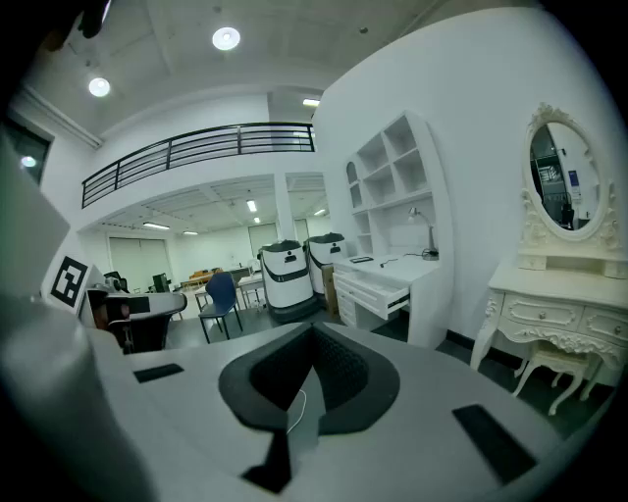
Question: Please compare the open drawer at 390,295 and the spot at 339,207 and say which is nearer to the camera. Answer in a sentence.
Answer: Between the open drawer at 390,295 and the spot at 339,207, the one more in the foreground is the open drawer at 390,295.

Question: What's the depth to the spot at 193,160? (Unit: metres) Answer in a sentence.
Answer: The spot at 193,160 has a depth from the camera of 2.14 metres.

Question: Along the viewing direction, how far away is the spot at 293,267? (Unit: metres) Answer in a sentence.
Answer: Looking through the camera, the spot at 293,267 is about 1.87 metres away.

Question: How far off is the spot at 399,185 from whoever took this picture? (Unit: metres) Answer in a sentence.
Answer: The camera is separated from the spot at 399,185 by 1.01 metres.

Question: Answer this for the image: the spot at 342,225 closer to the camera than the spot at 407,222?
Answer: No

